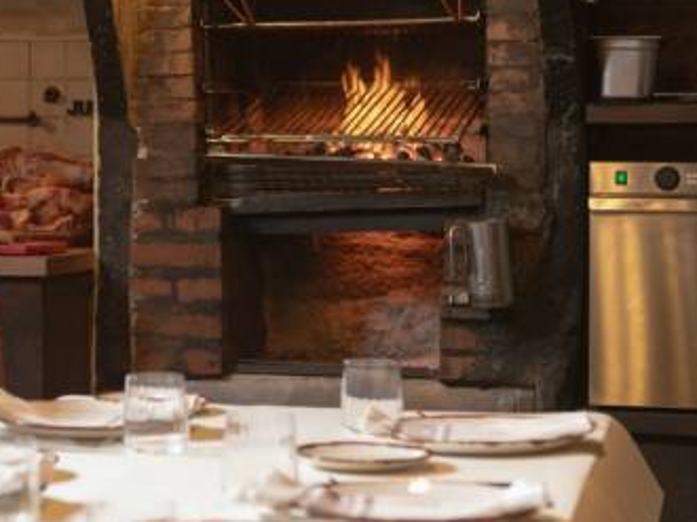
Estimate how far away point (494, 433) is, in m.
3.123
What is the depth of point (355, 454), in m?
2.896
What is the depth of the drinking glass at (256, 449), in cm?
260.9
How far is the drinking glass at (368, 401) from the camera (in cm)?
315.4
